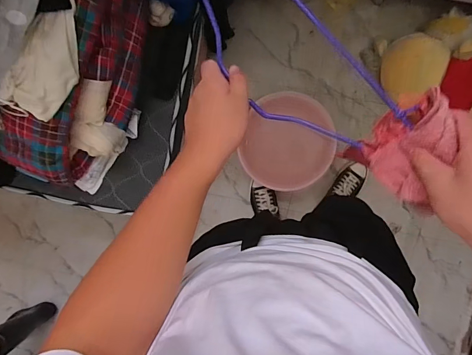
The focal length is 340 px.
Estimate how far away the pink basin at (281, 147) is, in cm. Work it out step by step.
Opposite edges: (287, 91), (287, 191)
Actual size ≈ 39.4 cm
Size in the image = 191 − 91 = 100 px
Distance = focal length × actual size / size in the image = 340 × 39.4 / 100 = 134.0 cm
